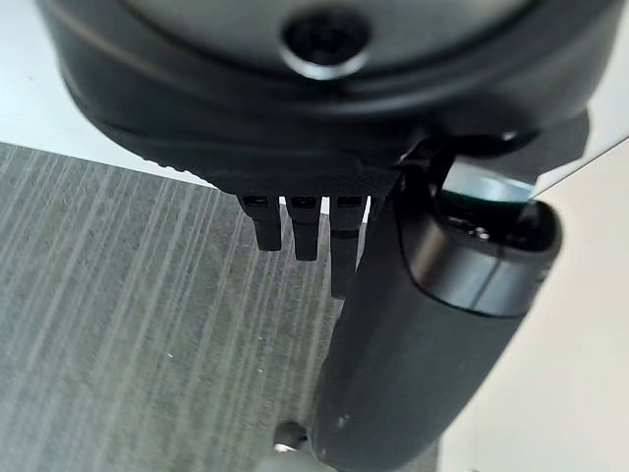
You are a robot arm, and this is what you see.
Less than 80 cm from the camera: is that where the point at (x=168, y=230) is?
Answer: yes
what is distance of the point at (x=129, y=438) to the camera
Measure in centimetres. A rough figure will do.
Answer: 50 cm
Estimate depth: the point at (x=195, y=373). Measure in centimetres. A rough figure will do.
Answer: 52 cm
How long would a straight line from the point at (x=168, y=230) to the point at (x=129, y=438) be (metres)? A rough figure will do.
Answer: 0.36 m
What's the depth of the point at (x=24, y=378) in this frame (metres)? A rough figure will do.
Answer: 0.50 m
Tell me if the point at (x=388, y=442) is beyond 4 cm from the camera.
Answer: yes
